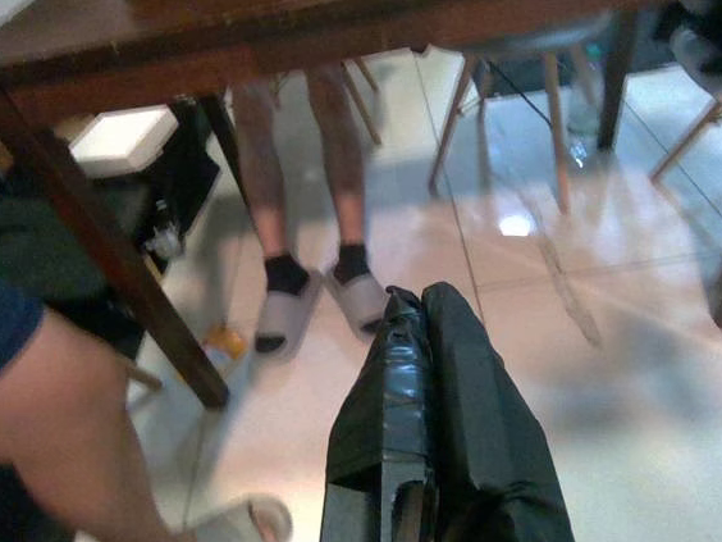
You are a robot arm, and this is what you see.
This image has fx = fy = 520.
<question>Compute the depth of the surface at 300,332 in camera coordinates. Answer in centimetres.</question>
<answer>107.2</answer>
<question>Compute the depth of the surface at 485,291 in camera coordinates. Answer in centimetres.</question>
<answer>111.4</answer>
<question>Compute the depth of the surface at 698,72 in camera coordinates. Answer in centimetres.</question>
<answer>89.3</answer>
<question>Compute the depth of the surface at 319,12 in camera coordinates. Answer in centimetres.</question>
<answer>49.8</answer>
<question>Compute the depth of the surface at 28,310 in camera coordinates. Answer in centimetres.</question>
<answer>47.7</answer>
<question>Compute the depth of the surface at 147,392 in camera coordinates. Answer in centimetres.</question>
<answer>105.4</answer>
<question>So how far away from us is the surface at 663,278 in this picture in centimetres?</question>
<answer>106.5</answer>
